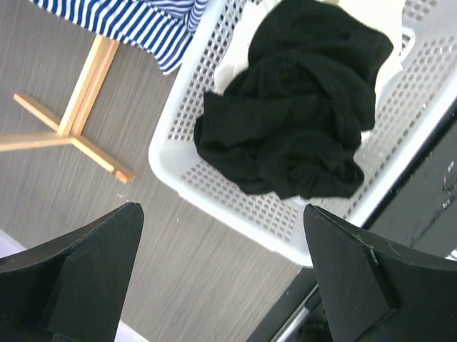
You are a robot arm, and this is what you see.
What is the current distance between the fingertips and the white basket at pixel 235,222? 20.0 centimetres
